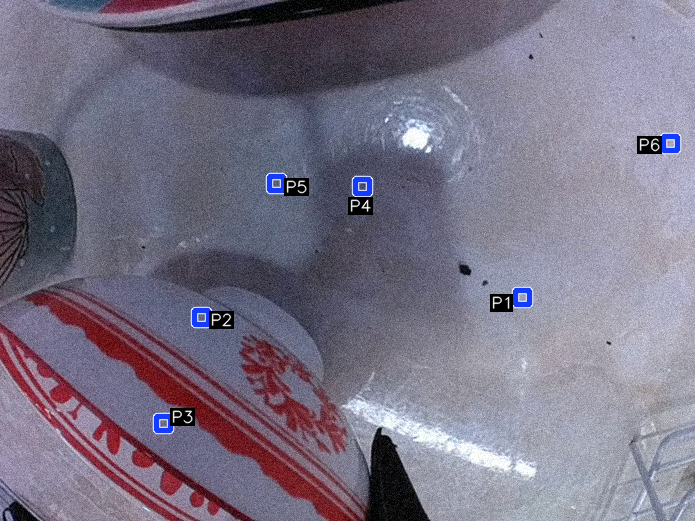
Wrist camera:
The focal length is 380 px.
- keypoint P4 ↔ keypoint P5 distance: 0.03 m
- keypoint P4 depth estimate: 0.12 m
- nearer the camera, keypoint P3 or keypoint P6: keypoint P3
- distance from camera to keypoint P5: 0.12 m
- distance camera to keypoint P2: 0.06 m
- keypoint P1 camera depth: 0.12 m
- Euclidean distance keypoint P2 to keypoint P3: 0.02 m
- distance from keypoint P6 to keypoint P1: 0.08 m
